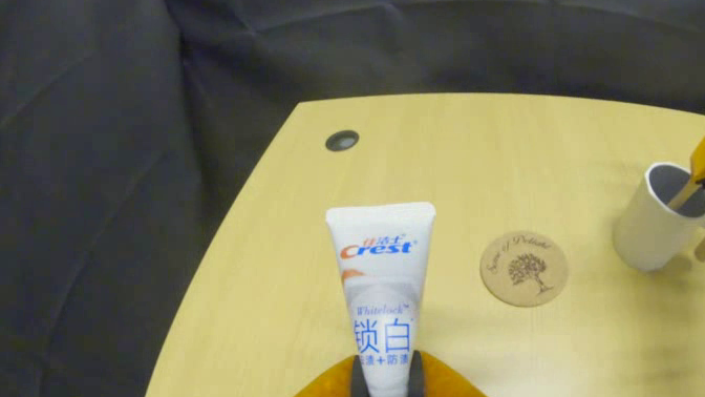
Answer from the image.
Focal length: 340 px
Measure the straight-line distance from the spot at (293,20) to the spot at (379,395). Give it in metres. ~0.841 m
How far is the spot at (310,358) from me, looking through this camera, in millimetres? Around 268 mm.
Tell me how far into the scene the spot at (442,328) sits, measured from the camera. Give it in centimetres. Approximately 26.5 cm.
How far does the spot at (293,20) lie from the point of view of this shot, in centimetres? Depth: 69.6 cm.
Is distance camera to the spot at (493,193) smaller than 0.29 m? No.
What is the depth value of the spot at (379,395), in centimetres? It's roughly 10.7 cm from the lens.
